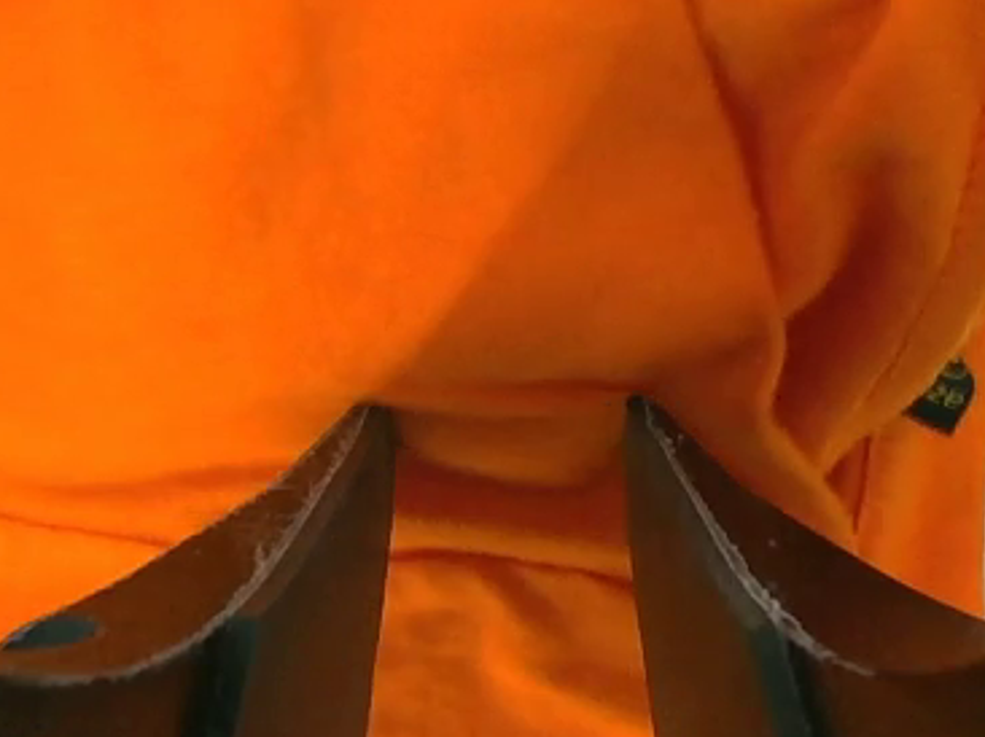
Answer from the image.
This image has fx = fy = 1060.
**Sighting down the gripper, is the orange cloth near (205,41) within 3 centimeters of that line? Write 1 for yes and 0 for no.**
0

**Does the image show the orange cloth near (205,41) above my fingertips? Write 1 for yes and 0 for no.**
1.

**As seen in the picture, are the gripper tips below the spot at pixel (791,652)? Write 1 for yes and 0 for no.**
0.

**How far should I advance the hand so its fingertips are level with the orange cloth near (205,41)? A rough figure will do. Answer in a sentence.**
The forward distance from the fingertips along the tool axis to the orange cloth near (205,41) is 3 centimeters.

